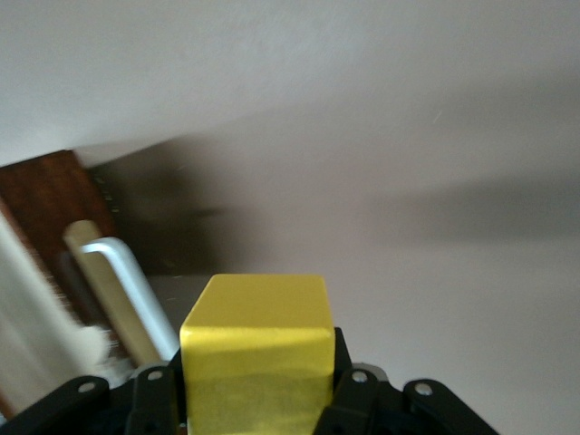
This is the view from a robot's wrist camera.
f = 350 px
Along the camera's viewing axis, the block near (256, 350) is 11.4 cm out.
Of the point at (124, 316) and the point at (275, 254), the one with the larger depth is the point at (275, 254).
Comparing how far the handle near (131, 285) and the point at (117, 80) are from the camera, the nearer is the handle near (131, 285).
The point at (401, 383) appears at a camera distance of 43.2 cm.
